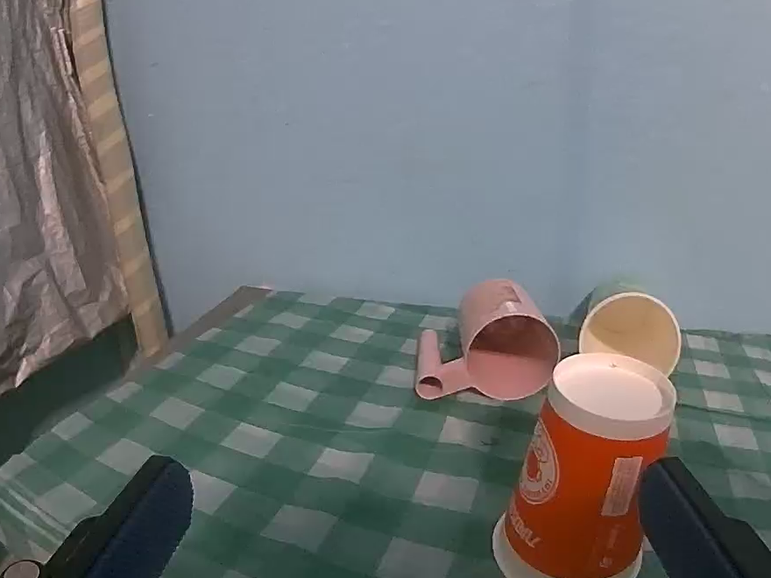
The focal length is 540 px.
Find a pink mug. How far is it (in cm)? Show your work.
Location: (510, 358)
Opposite edges: (486, 395), (489, 280)
Size in pixels = √((489 - 486)² + (395 - 280)²) = 115 px
True size ≈ 9.9 cm
Distance from the camera = focal length × true size / size in pixels = 540 × 9.9 / 115 = 46.5 cm
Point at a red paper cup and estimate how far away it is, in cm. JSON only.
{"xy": [569, 539], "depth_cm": 23.0}
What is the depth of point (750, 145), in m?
0.462
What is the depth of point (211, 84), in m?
0.554
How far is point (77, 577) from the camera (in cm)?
6.2
